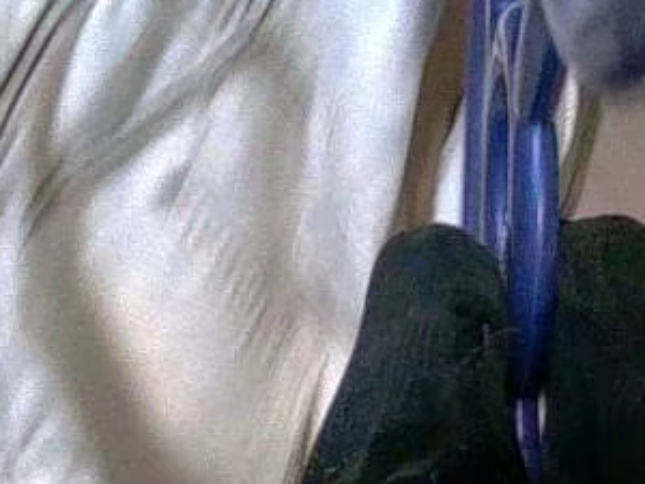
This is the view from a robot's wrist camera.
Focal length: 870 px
How far away does the point at x=418, y=381 sit from the point where this was shot, in millimeters?
Answer: 66 mm or so.
From where this photo was taken, how far away is the point at x=381, y=444, in millimeters?
Answer: Close to 63 mm.
How far is the point at x=418, y=381 located from the point at x=517, y=414, in millimeters?
Answer: 9 mm
